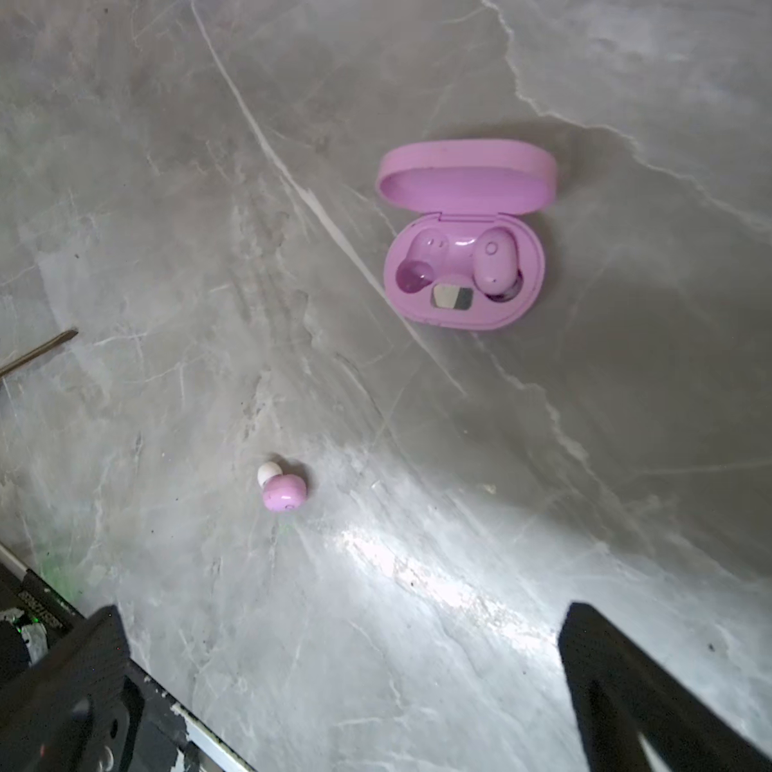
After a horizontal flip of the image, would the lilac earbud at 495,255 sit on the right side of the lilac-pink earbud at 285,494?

no

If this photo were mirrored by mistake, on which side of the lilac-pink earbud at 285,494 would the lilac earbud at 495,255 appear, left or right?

left

